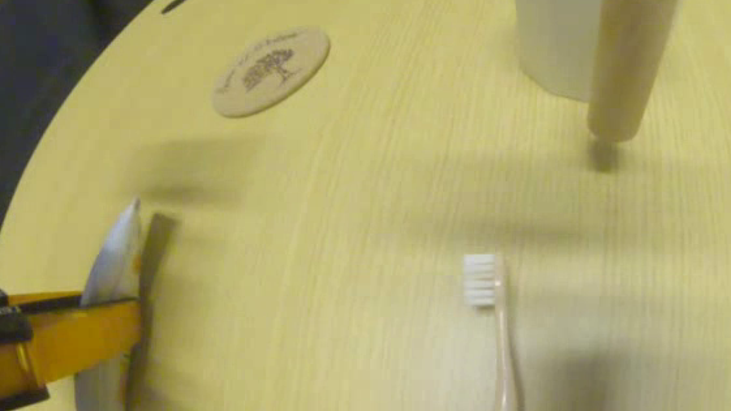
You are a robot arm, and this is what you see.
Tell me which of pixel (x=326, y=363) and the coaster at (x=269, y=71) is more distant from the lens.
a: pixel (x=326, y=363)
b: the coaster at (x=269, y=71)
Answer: b: the coaster at (x=269, y=71)
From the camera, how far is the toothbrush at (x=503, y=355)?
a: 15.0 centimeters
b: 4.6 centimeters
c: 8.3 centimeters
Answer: a: 15.0 centimeters
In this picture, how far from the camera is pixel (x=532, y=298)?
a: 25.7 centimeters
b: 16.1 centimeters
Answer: b: 16.1 centimeters
